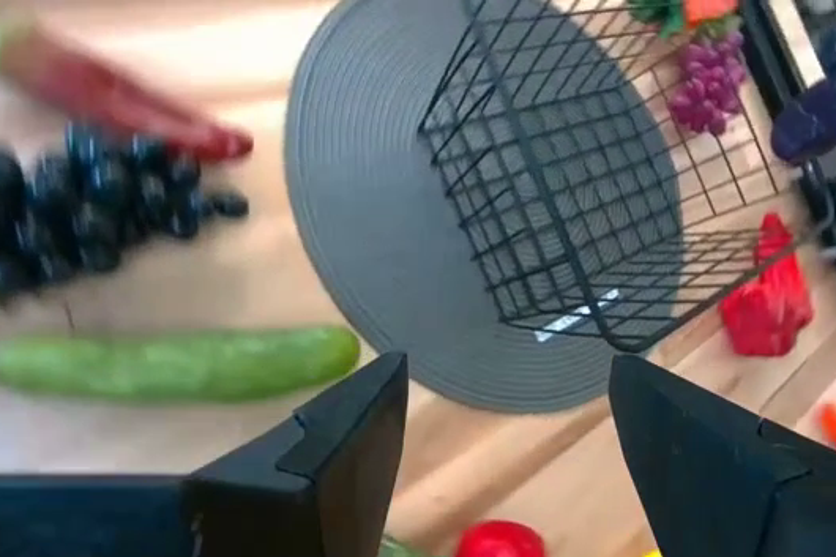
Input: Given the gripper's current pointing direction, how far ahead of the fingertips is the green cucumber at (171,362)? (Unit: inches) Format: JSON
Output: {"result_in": 4.7}
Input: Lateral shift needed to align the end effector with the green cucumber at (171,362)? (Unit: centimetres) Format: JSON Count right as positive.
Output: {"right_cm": -15.4}
